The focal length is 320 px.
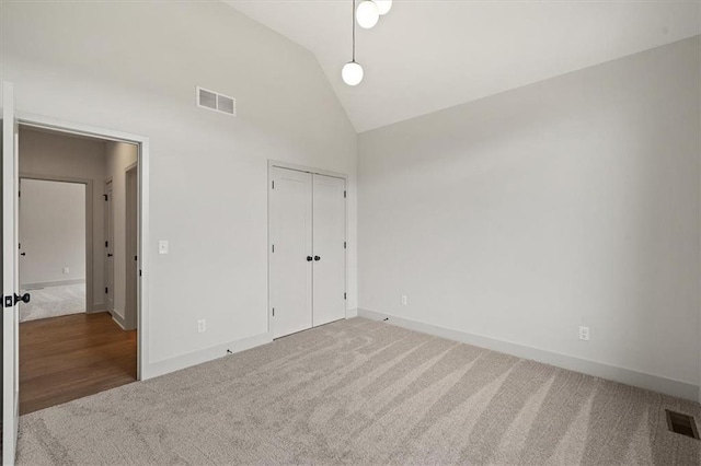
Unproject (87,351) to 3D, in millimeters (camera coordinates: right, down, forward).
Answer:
(-2962, 1336, 3598)

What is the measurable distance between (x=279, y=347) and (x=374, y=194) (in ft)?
8.26

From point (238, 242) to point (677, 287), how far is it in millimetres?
4046

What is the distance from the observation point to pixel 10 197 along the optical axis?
1.81 metres

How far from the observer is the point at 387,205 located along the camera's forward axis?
15.3 feet

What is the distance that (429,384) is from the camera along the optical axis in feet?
9.14

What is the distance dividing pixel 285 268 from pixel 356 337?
1.25m

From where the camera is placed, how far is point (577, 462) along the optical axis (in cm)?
186

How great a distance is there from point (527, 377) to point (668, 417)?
91 cm

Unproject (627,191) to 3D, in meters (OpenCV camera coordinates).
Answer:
(2.43, -0.36, 2.81)

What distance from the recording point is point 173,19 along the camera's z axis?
3.05 m

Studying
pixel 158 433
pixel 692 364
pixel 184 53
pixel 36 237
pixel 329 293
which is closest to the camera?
pixel 158 433

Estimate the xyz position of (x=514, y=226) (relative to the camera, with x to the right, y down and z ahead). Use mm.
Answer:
(1765, -65, 3449)

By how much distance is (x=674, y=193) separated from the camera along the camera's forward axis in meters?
2.60

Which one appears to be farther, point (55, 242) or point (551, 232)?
point (55, 242)

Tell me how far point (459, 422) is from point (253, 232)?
108 inches

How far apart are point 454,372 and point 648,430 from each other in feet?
4.43

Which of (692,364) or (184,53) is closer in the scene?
(692,364)

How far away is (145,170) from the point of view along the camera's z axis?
9.52 ft

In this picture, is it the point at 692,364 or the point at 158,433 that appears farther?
the point at 692,364

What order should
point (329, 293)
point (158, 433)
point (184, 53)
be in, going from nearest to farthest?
point (158, 433) < point (184, 53) < point (329, 293)

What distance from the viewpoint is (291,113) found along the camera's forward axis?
411 cm

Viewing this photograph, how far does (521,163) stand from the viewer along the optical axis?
11.1ft
